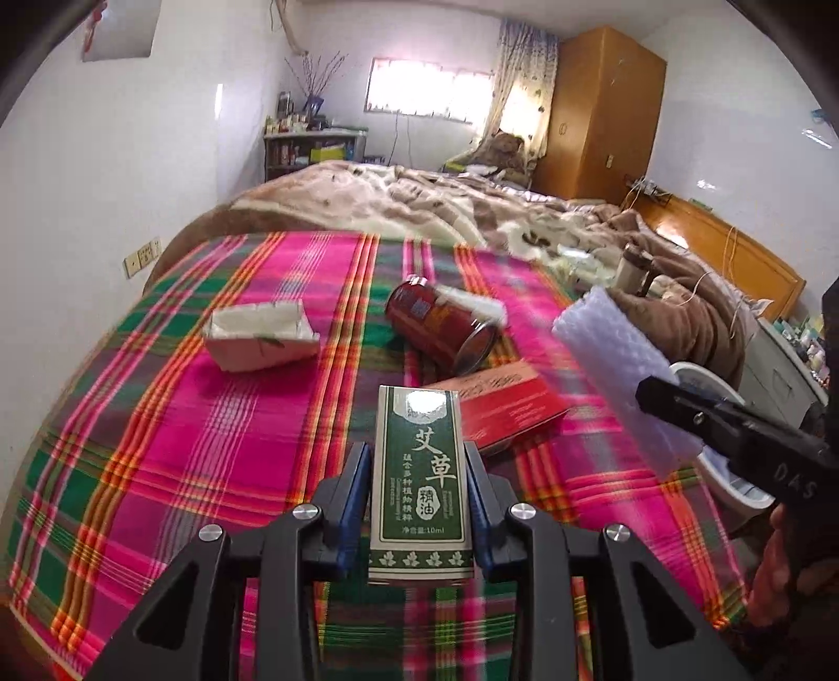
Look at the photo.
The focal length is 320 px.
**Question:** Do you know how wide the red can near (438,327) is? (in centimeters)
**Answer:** Around 4.6 centimeters, I'd say.

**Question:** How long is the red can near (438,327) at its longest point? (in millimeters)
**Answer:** Probably 92 millimeters.

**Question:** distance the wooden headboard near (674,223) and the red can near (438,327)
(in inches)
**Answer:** About 76.6 inches.

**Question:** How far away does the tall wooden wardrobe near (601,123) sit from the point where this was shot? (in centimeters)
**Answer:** Looks like 133.8 centimeters.

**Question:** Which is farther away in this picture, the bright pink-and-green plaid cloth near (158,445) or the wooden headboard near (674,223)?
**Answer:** The wooden headboard lies farther out.

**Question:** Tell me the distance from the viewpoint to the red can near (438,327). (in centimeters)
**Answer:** I'd estimate 23.6 centimeters.

